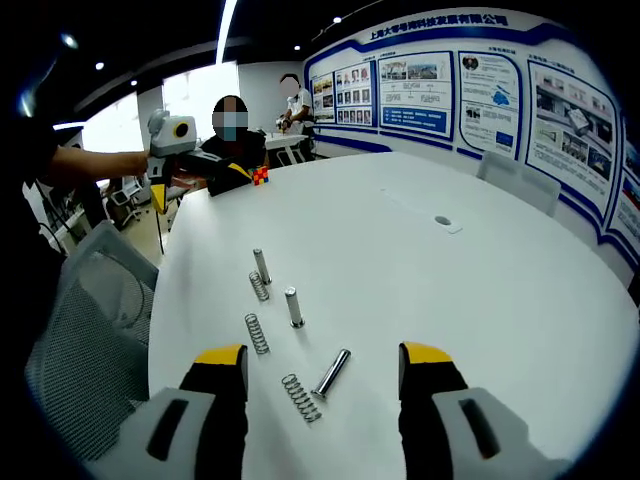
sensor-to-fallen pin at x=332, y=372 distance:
18 centimetres
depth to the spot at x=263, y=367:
19 centimetres
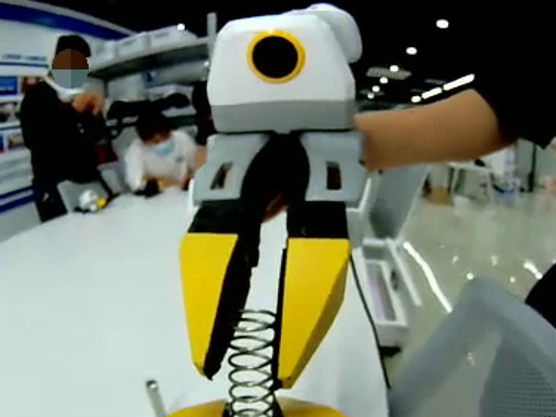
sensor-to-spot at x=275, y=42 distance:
14 centimetres
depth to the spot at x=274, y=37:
13 centimetres
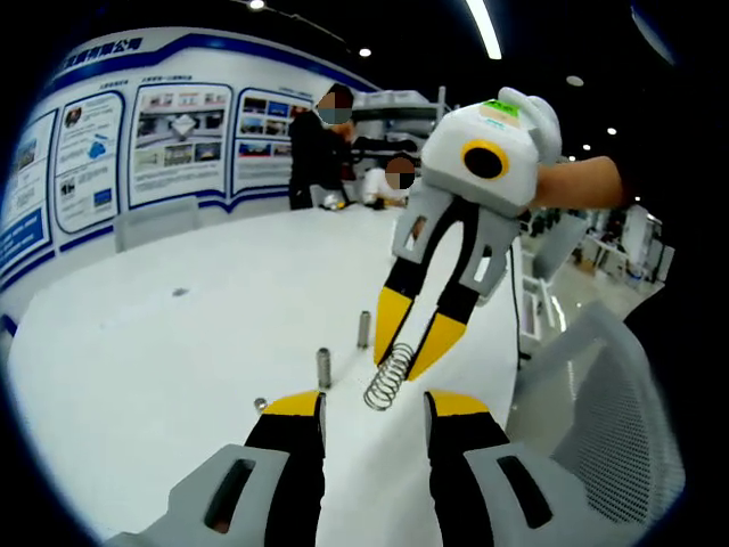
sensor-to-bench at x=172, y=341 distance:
27 centimetres
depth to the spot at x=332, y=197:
135 centimetres
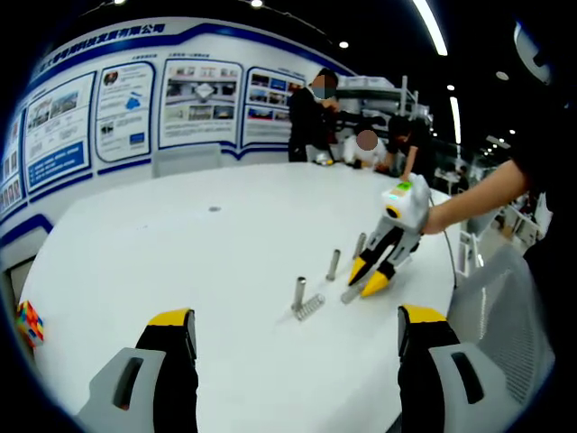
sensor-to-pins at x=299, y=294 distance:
23 centimetres
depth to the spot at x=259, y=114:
214 centimetres
